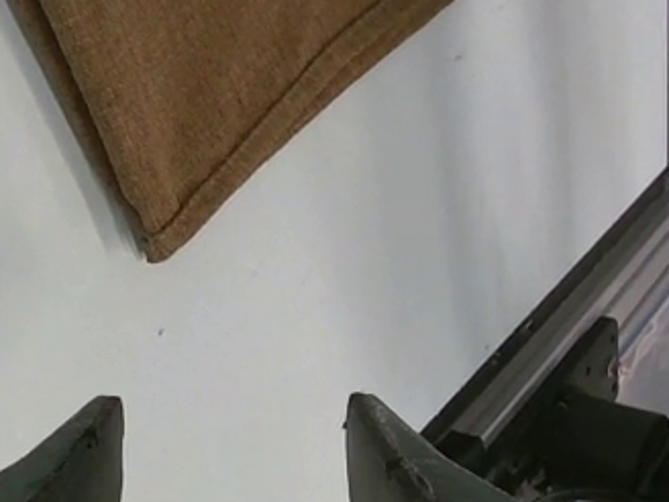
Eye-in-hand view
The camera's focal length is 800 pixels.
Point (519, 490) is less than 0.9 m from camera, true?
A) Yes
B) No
A
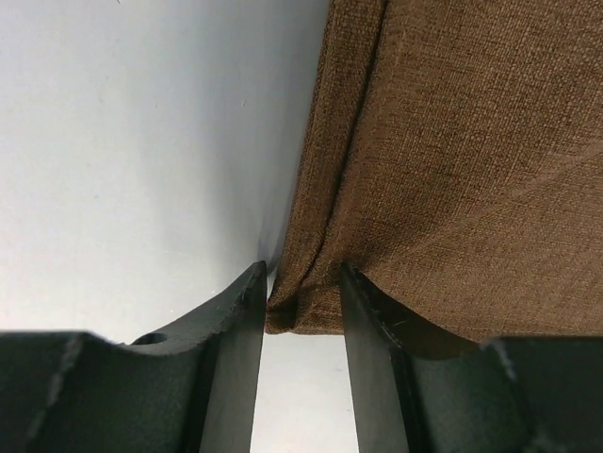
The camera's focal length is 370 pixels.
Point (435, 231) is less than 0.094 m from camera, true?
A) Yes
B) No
B
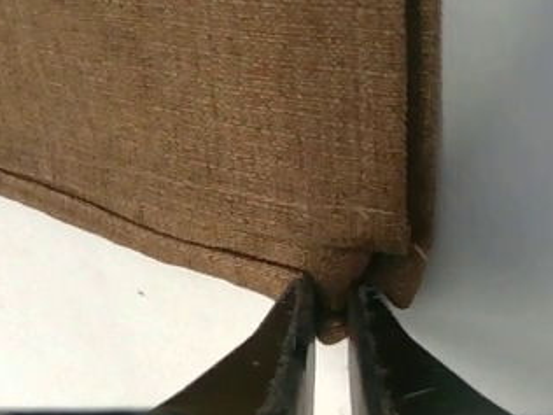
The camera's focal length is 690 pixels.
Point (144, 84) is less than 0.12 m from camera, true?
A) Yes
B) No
B
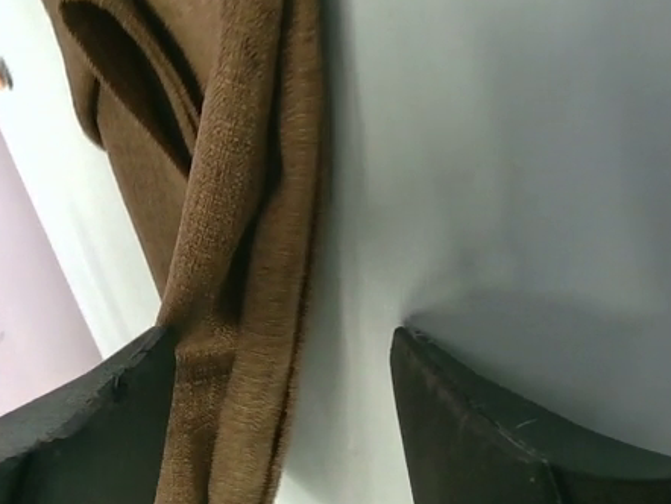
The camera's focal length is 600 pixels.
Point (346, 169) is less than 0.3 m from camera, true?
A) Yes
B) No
A
